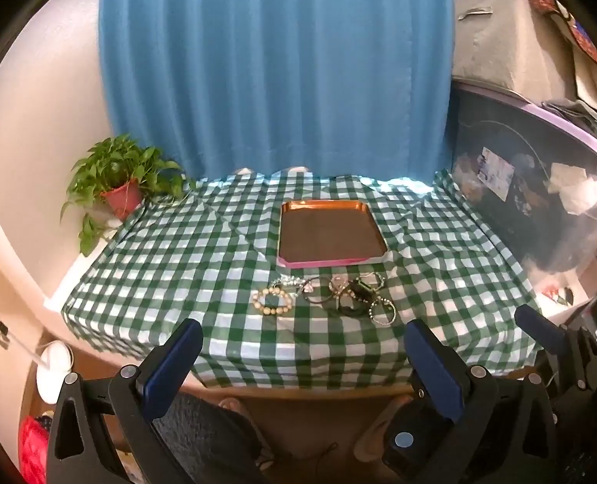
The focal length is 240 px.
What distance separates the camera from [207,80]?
585 millimetres

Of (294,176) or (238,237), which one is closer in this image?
(238,237)

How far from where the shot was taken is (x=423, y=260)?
1.654 feet

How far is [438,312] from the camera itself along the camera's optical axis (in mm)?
394

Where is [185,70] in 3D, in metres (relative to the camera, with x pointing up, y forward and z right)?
(0.568, 0.563, -0.373)

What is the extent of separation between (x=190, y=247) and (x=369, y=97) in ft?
2.196

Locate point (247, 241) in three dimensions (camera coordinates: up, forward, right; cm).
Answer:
(0.2, 56.9, -12.4)

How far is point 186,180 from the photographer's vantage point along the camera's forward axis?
799 millimetres

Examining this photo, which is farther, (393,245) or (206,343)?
(393,245)

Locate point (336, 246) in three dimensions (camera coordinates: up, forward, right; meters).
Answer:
(-0.011, 0.556, 0.089)

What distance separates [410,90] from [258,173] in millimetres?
614

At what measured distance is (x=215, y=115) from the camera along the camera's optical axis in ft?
2.239

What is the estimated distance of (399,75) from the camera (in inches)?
21.23

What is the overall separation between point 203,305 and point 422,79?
87.2cm

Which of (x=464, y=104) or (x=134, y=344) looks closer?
(x=134, y=344)

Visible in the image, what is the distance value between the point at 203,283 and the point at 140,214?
0.433 meters

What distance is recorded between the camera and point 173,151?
73.2 centimetres

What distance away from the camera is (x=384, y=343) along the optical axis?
35.9cm

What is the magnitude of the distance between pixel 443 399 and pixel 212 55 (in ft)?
2.855

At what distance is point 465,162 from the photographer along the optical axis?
2.103ft

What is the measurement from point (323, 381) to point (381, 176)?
0.667 m
